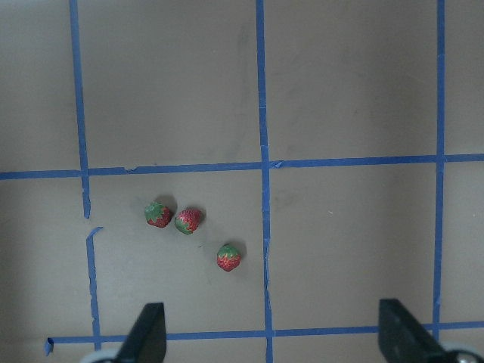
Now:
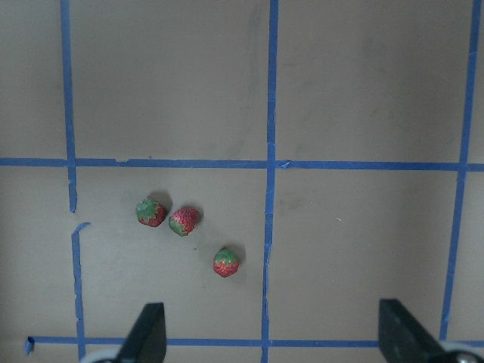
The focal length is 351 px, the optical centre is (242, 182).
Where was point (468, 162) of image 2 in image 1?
[445, 153]
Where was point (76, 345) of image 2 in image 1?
[92, 344]
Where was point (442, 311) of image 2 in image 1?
[433, 294]
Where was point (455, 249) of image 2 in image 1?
[440, 235]
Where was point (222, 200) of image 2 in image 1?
[222, 200]
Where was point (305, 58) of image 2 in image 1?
[291, 68]
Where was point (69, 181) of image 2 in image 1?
[83, 190]
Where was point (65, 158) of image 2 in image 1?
[78, 169]
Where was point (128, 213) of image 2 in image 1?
[137, 216]
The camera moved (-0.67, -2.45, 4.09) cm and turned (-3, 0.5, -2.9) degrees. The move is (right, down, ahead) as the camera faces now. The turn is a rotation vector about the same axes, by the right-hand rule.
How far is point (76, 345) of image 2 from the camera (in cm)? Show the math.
Match in image 1: (92, 344)
Lens distortion: small
Without the rotation = (92, 344) rotated by (3, -0.5, 2.9) degrees = (84, 315)
Parallax in y = 315 - 345 = -30 px
Pixels from centre = 315 - 182 = 133 px
Depth = (focal length * move down - pixels from centre * move ahead) / parallax = (351 * (-2.45) - 133 * 4.09) / (-30) = (-859.95 - 543.97) / (-30) = -1403.92 / (-30) = 46.8 cm
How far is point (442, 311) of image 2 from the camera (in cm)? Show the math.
Match in image 1: (433, 294)
Lens distortion: small
Without the rotation = (433, 294) rotated by (3, -0.5, 2.9) degrees = (421, 283)
Parallax in y = 283 - 311 = -28 px
Pixels from centre = 283 - 182 = 101 px
Depth = (focal length * move down - pixels from centre * move ahead) / parallax = (351 * (-2.45) - 101 * 4.09) / (-28) = (-859.95 - 413.09) / (-28) = -1273.04 / (-28) = 45.5 cm
